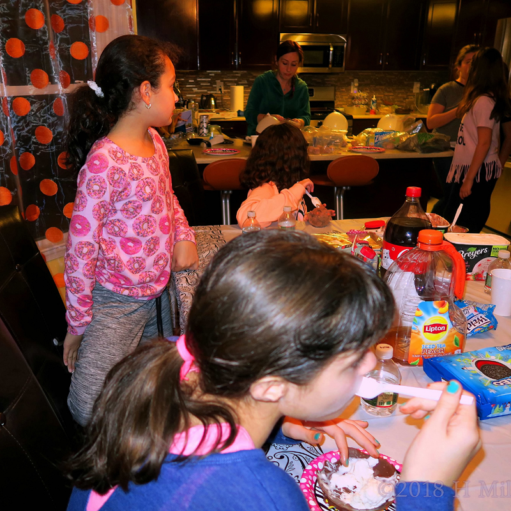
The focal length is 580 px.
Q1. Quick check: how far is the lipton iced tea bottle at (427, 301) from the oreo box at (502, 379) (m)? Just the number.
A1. 0.198

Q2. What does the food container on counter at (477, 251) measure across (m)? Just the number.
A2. 0.151

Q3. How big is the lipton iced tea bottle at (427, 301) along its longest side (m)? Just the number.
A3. 0.280

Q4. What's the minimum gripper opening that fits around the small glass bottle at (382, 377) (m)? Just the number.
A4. 0.066

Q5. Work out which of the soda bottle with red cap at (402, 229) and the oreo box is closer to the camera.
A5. oreo box

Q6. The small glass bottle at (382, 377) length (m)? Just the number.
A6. 0.135

